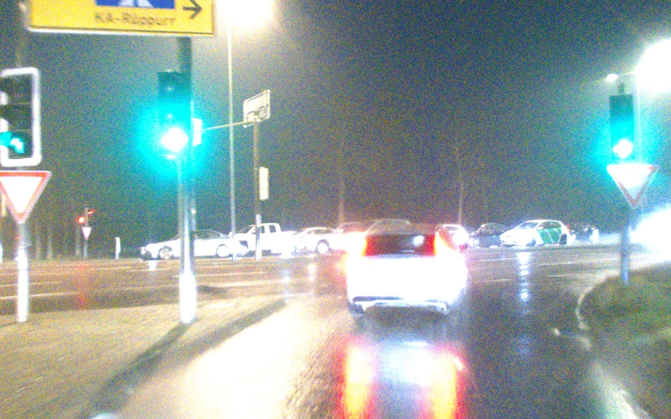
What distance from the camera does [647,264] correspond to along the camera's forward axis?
17420 millimetres

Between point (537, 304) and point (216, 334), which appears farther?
point (537, 304)

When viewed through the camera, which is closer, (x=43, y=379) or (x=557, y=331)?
(x=43, y=379)

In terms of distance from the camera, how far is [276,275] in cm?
1951

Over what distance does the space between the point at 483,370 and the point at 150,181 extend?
163 feet

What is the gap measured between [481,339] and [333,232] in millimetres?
25200

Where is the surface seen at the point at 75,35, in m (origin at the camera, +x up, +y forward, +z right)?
(2.24, 9.25, -3.51)

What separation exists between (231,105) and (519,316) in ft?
55.2

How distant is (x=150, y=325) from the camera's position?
951cm

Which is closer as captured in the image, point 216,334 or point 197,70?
point 216,334

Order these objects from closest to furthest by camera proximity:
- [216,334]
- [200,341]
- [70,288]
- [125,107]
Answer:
1. [200,341]
2. [216,334]
3. [125,107]
4. [70,288]

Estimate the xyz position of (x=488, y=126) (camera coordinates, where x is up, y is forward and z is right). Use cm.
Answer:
(740, 6439, 1436)

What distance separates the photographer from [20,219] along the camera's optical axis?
990 centimetres

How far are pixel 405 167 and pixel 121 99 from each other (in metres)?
51.8

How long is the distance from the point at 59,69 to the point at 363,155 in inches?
1443

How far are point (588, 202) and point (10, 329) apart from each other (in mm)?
9650

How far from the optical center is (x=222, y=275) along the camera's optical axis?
20035 mm

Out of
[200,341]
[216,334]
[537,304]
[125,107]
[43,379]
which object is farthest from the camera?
[537,304]

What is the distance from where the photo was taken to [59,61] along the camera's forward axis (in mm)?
9233

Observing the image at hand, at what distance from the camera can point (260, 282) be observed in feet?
58.4

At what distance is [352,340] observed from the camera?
9.48m

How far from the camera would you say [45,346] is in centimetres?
791

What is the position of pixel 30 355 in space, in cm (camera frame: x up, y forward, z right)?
(-152, 748, -335)
